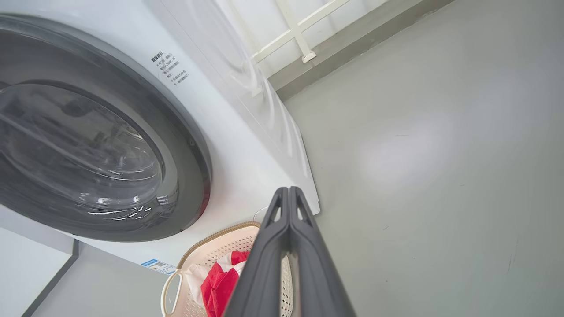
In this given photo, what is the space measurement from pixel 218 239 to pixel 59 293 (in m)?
1.69

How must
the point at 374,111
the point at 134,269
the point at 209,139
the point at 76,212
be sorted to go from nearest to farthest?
the point at 209,139 < the point at 76,212 < the point at 374,111 < the point at 134,269

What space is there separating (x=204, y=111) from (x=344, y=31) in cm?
125.5

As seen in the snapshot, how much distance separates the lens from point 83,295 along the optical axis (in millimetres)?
1171

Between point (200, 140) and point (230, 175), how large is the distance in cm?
11.7

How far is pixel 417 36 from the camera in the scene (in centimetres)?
95.8

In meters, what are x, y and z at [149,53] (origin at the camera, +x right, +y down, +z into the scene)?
(-0.195, -0.181, 0.312)

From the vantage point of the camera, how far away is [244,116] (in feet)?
1.35

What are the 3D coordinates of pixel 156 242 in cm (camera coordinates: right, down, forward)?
(-37.5, 19.9, 63.7)

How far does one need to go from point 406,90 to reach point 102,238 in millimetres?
1064

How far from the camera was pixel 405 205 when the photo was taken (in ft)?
1.71

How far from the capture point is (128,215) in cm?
53.1

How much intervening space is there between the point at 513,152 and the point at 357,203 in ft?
1.18

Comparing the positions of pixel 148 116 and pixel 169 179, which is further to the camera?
pixel 169 179

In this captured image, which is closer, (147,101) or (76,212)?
(147,101)

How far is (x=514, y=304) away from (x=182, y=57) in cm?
64.4

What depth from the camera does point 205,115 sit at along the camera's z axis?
38.1cm

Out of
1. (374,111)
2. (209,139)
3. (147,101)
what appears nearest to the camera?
(147,101)

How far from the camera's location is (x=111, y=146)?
1.501 ft

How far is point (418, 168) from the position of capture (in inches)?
22.18

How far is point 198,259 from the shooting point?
0.63m

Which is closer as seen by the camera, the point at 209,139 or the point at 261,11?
the point at 209,139

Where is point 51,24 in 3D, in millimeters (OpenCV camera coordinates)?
(-306, -201, 263)
